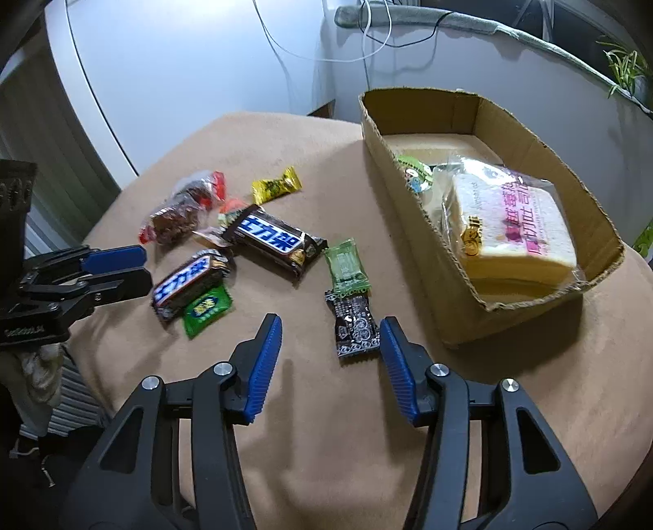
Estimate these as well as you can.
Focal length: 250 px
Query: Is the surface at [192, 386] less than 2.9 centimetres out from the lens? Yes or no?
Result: No
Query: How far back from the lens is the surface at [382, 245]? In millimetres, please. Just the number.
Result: 187
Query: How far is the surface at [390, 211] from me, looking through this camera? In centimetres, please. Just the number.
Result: 20.6
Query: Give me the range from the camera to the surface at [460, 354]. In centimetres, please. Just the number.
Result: 13.3
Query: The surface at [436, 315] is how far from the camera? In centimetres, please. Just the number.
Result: 14.3
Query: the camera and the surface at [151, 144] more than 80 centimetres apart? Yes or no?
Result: No
